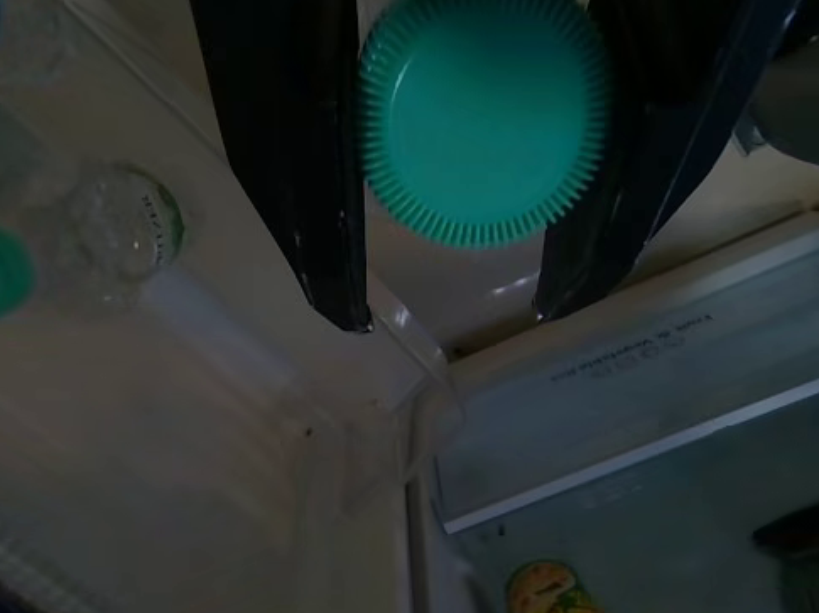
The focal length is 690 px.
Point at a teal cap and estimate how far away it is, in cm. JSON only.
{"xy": [483, 115], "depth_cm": 7.1}
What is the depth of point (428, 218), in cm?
7.9
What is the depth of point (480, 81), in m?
0.069
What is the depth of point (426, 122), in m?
0.071
